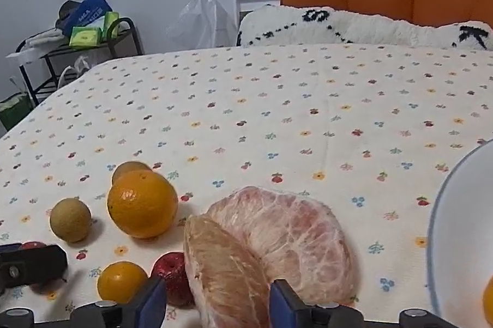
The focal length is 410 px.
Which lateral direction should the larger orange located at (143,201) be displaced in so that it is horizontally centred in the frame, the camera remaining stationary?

right

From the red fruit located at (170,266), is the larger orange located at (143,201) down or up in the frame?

up

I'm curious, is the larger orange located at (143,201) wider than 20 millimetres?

yes

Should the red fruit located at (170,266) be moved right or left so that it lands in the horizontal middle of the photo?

right

